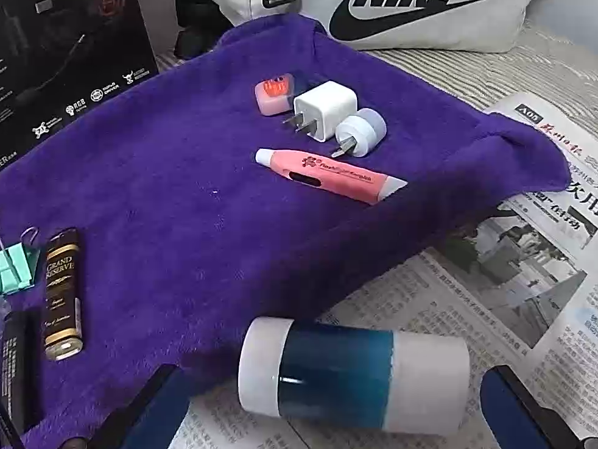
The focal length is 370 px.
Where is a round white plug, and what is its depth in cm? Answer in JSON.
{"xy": [361, 132], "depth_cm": 19.4}
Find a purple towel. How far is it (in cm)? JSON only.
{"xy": [195, 231], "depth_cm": 18.5}
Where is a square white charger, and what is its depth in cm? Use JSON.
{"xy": [324, 109], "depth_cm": 20.1}
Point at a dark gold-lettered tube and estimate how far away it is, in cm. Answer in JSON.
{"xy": [63, 295], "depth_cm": 15.4}
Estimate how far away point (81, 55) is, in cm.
23.1
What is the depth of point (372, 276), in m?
0.166
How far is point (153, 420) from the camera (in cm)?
8.5
